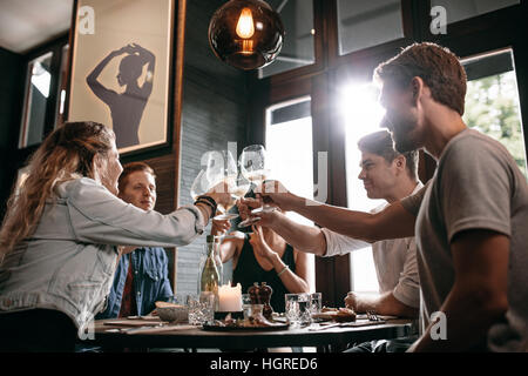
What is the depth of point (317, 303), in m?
1.536
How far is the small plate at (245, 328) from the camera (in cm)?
113.0
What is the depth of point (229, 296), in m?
1.454
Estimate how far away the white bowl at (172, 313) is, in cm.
143.2
